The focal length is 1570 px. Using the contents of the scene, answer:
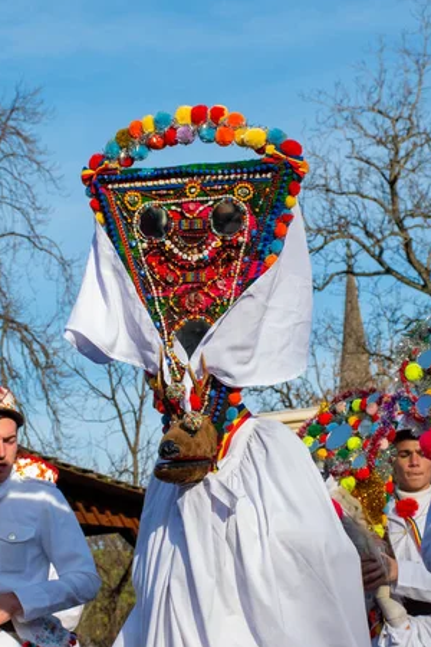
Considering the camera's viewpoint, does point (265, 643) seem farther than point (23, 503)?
No

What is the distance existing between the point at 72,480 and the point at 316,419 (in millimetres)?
5126

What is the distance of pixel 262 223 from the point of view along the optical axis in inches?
264

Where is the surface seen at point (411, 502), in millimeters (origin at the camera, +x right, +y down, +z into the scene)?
(1173, 1070, 9371)

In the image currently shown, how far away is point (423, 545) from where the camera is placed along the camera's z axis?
7.14 metres

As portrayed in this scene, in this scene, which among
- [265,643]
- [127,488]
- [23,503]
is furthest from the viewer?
[127,488]

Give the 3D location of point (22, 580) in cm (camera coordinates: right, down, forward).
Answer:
(-101, 134, 822)

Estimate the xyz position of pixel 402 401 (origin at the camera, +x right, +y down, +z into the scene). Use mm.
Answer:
(899, 375, 7523)

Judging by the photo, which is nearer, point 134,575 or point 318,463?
point 134,575

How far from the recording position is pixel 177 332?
6726 mm

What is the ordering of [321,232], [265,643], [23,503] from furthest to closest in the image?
1. [321,232]
2. [23,503]
3. [265,643]

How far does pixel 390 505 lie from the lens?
954 cm

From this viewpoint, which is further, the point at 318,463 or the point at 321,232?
the point at 321,232

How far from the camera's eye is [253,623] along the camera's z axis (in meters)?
6.11

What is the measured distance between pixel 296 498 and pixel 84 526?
1018cm

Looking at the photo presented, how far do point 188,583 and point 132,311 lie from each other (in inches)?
49.1

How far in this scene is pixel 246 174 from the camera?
22.2 ft

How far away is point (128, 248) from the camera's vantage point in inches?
271

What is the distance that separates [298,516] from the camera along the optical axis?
6183 mm

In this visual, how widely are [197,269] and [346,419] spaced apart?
9.70 ft

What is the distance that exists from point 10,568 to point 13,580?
67 millimetres

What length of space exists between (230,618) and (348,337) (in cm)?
1572

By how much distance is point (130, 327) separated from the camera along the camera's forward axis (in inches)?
269
